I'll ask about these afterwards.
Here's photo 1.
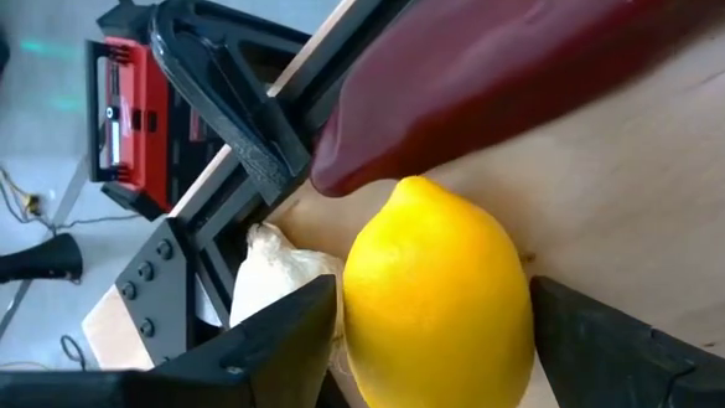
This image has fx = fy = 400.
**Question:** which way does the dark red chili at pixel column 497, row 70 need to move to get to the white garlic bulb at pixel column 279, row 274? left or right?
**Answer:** left

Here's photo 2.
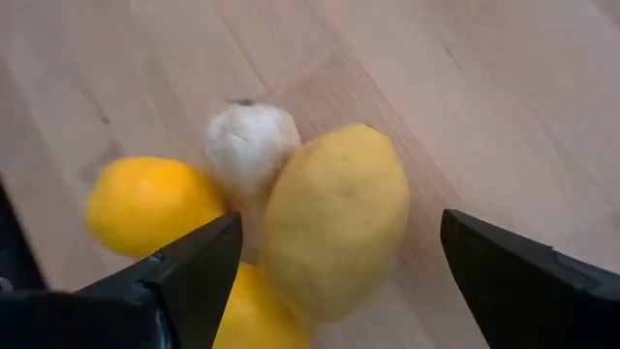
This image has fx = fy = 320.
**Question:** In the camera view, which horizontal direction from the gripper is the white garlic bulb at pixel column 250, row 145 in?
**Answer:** left

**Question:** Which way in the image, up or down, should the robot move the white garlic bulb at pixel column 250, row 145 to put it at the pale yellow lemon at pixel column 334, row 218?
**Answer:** down

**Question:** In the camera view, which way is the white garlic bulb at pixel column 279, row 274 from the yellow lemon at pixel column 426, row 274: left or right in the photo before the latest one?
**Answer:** left

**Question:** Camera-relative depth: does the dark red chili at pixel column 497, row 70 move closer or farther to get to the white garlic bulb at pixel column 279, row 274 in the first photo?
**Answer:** farther

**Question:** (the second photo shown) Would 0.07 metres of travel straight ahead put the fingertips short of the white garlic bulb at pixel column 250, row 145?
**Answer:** no

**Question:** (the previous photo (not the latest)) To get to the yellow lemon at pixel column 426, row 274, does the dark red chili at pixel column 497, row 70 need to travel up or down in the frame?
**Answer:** down

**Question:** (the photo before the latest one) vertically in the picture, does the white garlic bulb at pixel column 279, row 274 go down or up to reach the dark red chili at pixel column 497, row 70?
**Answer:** up

